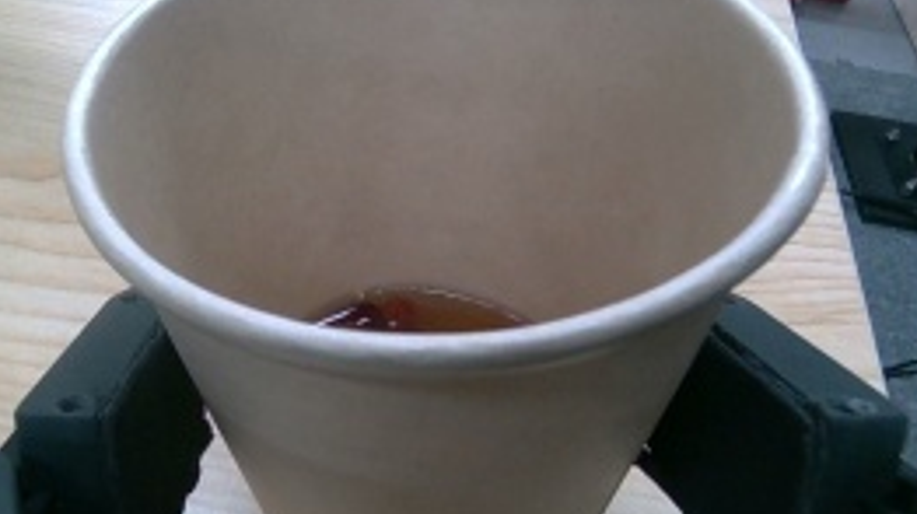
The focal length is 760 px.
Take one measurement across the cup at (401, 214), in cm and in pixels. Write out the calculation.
Real size ≈ 6.1 cm
Endpoints: (120, 28), (671, 393)
Apparent size = √((671 − 120)² + (393 − 28)²) = 661 px
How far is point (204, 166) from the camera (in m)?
0.09
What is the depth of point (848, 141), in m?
1.22
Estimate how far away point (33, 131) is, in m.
0.21
